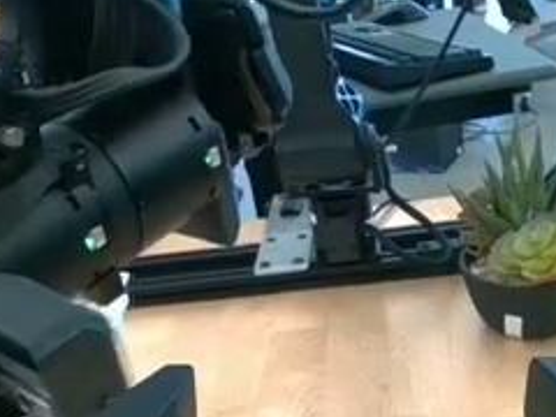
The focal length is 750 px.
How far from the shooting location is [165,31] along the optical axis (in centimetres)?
23.5

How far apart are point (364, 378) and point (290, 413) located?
0.061 metres

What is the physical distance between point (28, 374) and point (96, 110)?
9.1cm

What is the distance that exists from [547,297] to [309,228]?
11.00 inches

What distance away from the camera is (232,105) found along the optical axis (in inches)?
11.41

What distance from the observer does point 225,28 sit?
0.938ft

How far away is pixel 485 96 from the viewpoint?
3.286 ft

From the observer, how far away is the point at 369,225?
26.63 inches

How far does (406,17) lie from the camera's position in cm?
138.5

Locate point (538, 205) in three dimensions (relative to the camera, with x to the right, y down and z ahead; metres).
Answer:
(0.192, -0.002, 0.550)

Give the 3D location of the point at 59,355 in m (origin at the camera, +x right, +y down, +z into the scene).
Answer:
(-0.046, 0.031, 0.157)

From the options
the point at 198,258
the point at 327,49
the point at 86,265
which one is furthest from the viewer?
the point at 198,258

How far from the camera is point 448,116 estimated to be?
102.0 cm

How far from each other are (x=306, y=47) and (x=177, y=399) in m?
0.526

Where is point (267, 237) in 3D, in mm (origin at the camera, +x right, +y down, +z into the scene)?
(-10, 29, 741)

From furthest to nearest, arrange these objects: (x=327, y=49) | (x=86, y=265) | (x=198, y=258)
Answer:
(x=198, y=258), (x=327, y=49), (x=86, y=265)

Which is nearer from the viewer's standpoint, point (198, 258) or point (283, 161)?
point (283, 161)

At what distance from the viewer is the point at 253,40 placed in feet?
0.939

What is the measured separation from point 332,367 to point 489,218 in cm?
16.1

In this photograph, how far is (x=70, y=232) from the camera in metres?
0.209

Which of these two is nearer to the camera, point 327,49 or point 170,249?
point 327,49

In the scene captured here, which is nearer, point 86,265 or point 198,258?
point 86,265

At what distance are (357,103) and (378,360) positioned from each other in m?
0.218
